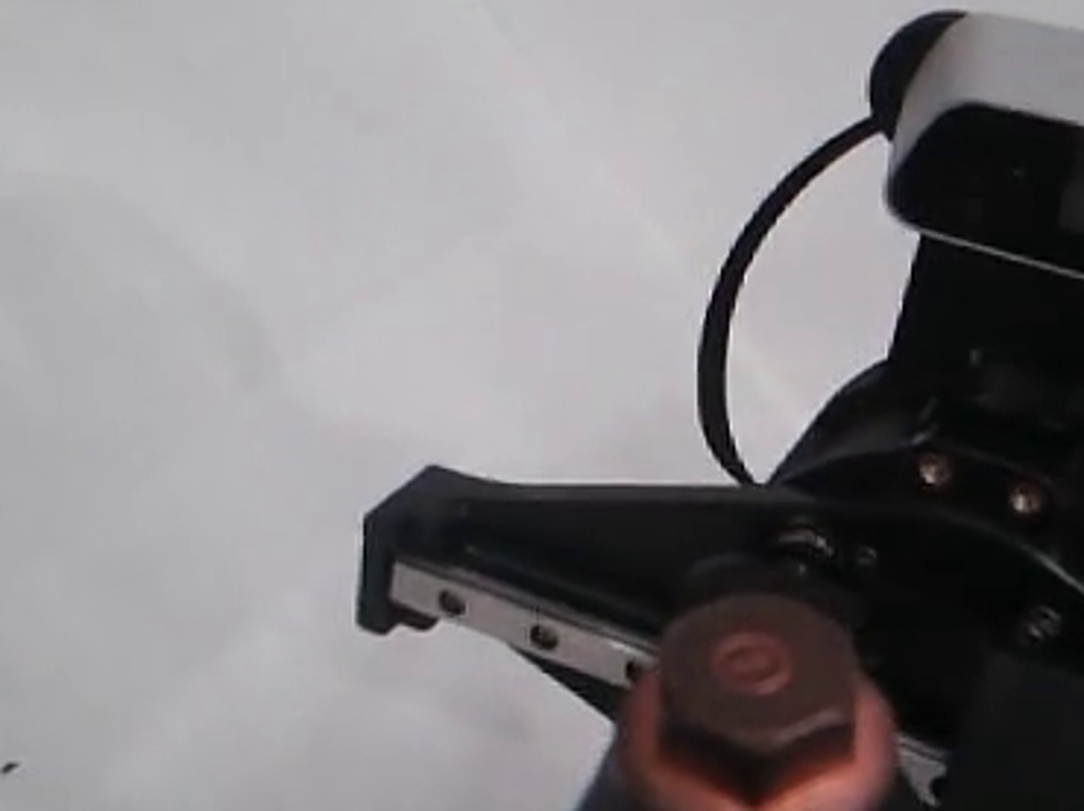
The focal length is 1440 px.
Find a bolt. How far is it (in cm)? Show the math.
Pixel: (760, 674)
Opposite edges: (663, 699), (854, 699)
Size in pixels = 854 − 663 = 191 px
Physical size ≈ 1.2 cm
Distance = focal length × physical size ÷ size in pixels = 1440 × 1.2 ÷ 191 = 9.0 cm
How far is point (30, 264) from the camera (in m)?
0.37
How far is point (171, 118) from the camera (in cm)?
45.5
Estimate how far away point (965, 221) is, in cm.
19.4
